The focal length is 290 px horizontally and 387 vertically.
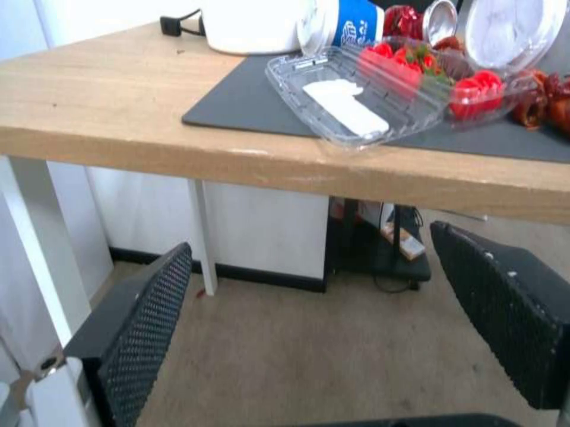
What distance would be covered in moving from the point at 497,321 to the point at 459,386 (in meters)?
0.988

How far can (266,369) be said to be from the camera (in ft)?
2.948

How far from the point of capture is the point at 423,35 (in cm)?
38.0

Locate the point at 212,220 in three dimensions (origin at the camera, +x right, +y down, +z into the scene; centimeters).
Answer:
(-27.8, -0.2, 104.9)

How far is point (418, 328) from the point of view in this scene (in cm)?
102.7

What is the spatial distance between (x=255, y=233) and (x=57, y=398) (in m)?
0.992

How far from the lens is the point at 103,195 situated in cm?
106.3

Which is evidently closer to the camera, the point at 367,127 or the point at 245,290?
the point at 367,127

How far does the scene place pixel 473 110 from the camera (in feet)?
0.788

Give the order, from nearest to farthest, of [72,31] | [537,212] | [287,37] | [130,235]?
[537,212] < [287,37] < [72,31] < [130,235]

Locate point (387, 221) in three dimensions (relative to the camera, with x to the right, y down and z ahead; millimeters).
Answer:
(434, -1, 1273)

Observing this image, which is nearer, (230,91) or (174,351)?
(230,91)

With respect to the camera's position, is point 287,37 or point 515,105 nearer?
point 515,105

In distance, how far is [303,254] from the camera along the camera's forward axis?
1.067 meters

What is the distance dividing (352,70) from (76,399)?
0.322 m

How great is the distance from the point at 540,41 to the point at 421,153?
0.165 m

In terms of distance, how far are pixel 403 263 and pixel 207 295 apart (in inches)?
30.16

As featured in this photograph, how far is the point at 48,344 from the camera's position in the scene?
902 mm

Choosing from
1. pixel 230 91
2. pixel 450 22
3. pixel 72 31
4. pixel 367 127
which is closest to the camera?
pixel 367 127

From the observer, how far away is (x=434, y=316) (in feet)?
3.488

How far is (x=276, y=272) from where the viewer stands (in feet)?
3.667

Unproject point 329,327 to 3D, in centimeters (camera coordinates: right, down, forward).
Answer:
(14.1, 27.8, 101.2)

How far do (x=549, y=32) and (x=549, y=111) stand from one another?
2.43 inches
